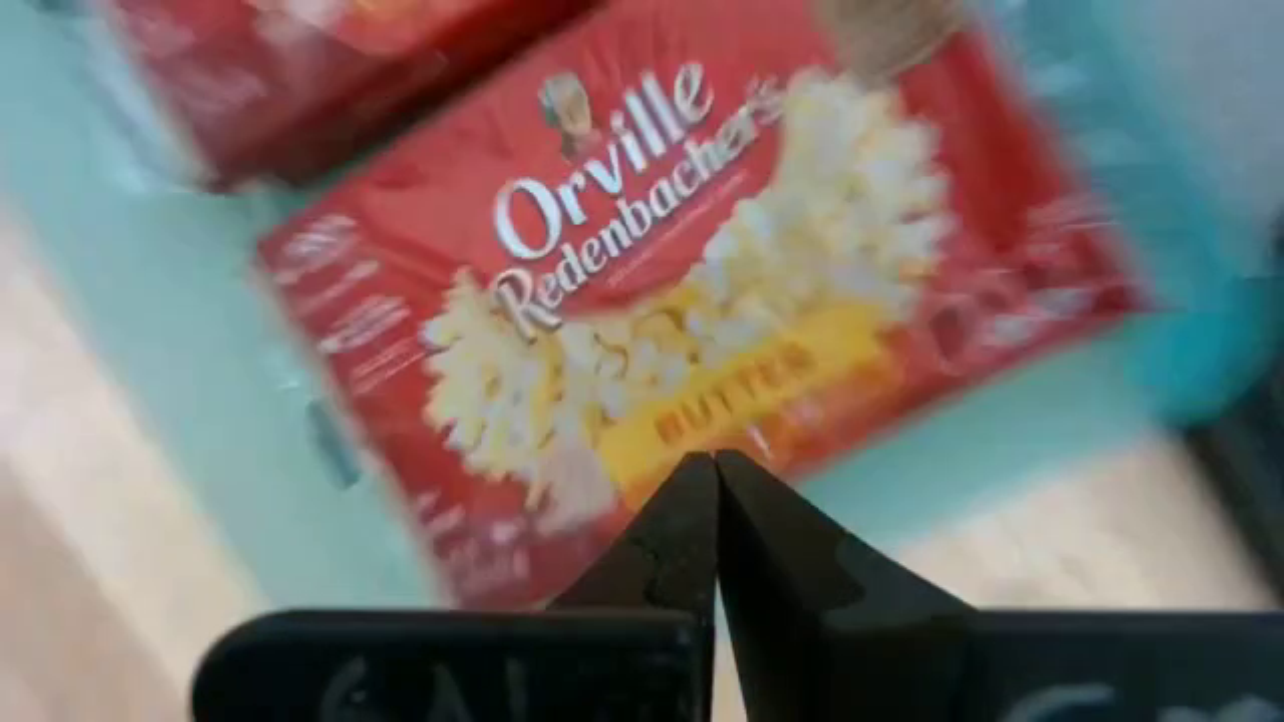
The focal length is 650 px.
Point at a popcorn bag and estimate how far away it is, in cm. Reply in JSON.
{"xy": [737, 229], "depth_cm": 12.8}
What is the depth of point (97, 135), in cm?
18.5
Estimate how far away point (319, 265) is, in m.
0.144
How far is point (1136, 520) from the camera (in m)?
0.175
